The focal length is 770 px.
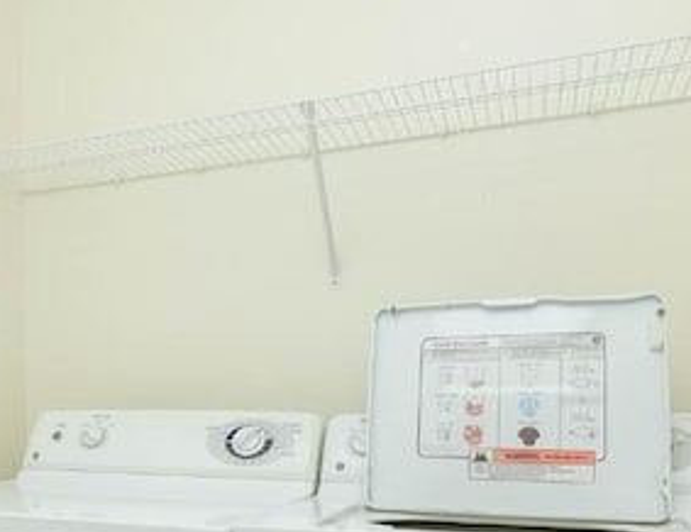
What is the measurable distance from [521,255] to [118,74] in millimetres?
1171

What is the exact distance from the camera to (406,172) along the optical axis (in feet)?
6.20

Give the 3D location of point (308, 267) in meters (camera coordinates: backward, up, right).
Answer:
(-1.92, -0.01, -0.10)

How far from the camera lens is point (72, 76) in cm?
217

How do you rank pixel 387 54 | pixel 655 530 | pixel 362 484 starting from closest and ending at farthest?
1. pixel 655 530
2. pixel 362 484
3. pixel 387 54

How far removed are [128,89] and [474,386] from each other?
1.26m

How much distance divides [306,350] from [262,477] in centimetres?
38

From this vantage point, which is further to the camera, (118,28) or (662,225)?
(118,28)

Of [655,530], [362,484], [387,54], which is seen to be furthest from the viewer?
[387,54]

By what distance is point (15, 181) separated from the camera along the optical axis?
2106 millimetres

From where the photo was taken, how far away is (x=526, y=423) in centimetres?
143

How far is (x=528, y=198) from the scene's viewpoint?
1817 mm

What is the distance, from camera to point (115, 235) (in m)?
2.07

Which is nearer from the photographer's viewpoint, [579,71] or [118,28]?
[579,71]

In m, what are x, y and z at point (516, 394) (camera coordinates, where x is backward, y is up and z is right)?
(-1.45, -0.24, 0.31)

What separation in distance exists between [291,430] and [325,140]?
71 centimetres

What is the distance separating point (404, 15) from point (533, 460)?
3.58 feet

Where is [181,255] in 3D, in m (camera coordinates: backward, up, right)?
(-2.01, 0.02, -0.44)

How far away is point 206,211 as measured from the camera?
2.01 meters

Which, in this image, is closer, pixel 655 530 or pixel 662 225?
pixel 655 530

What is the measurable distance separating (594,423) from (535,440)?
102 millimetres

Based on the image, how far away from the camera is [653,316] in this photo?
145 centimetres

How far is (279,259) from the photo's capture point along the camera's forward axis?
1939 mm
